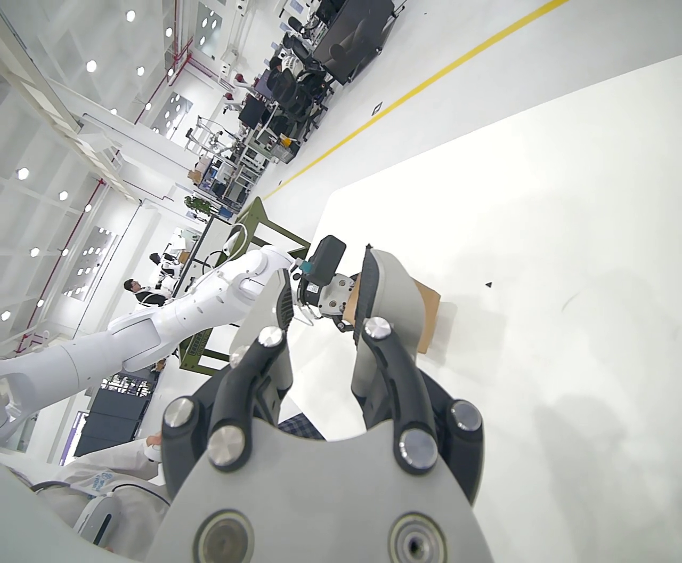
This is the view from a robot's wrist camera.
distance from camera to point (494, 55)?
Approx. 1.35 m.
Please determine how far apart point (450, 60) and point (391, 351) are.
Approx. 2.29 m.
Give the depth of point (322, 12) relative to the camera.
Approx. 2.48 m.
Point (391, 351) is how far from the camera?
Approx. 0.08 m.
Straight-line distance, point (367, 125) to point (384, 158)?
Approx. 0.65 m.
